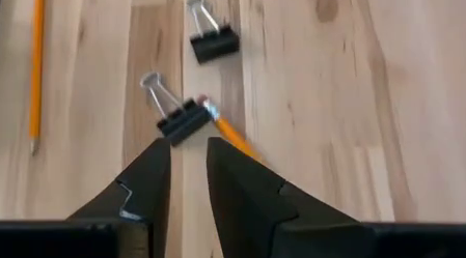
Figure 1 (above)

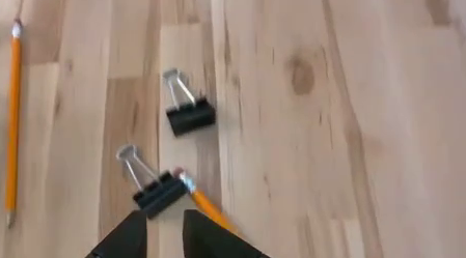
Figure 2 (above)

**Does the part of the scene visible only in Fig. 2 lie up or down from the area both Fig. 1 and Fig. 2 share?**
up

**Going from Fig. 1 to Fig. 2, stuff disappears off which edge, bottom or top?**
bottom

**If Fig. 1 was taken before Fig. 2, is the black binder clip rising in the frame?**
no

